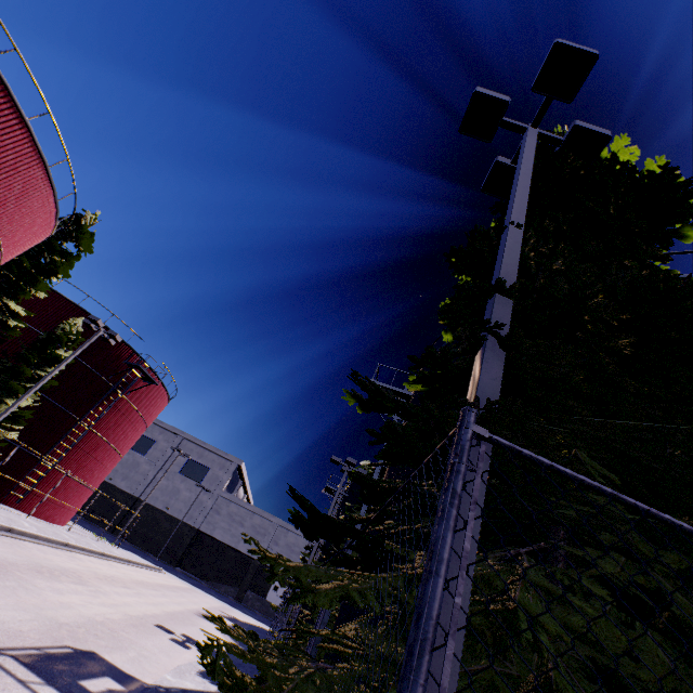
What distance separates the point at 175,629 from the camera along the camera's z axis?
13.7 meters

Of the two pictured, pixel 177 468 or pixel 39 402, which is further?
pixel 177 468

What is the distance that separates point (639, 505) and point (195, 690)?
11218mm

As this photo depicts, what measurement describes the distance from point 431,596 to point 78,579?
714 inches

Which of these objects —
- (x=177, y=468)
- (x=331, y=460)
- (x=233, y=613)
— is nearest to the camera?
(x=331, y=460)

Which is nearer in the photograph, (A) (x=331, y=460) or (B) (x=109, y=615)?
(B) (x=109, y=615)

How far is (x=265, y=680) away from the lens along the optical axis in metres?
2.00

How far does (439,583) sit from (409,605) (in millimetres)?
2460

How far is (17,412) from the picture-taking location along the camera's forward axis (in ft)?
64.0

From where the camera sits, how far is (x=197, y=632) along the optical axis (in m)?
15.2

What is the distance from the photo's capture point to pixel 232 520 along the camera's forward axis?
5081 cm

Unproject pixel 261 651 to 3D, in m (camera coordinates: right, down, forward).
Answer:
(-0.60, 2.15, 2.44)

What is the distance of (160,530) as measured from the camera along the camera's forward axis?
1917 inches

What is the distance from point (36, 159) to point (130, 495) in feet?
163

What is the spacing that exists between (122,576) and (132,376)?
14.4 m

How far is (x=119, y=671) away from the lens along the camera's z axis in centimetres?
732

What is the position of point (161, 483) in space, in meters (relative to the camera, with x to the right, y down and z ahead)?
(-27.77, 20.61, 52.12)

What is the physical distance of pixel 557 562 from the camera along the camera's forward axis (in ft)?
12.4

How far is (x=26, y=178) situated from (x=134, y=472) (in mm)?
49071

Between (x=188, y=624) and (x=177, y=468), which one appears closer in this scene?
(x=188, y=624)

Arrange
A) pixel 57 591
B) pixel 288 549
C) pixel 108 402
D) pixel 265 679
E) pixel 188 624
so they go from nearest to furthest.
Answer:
pixel 265 679 → pixel 57 591 → pixel 188 624 → pixel 108 402 → pixel 288 549

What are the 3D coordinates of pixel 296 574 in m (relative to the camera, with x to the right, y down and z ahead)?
(-0.47, 2.11, 3.21)

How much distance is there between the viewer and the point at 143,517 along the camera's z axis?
49250 millimetres
